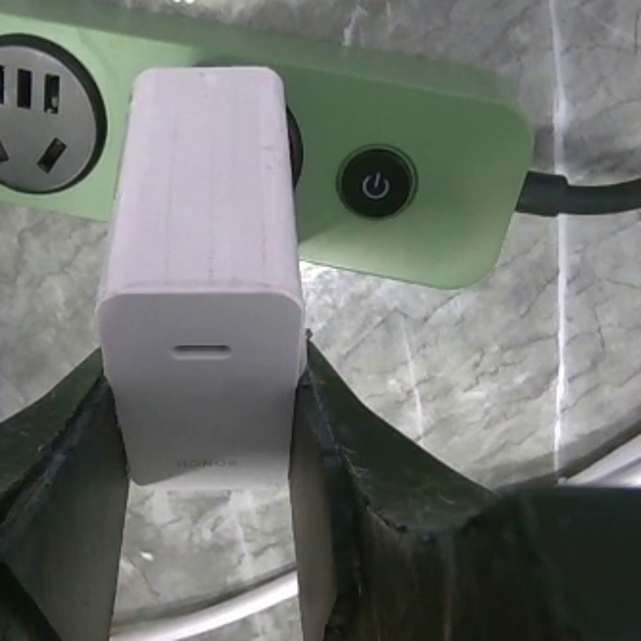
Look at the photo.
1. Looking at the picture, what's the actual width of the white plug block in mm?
Roughly 27 mm.
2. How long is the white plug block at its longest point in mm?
Roughly 75 mm.
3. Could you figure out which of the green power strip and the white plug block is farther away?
The green power strip.
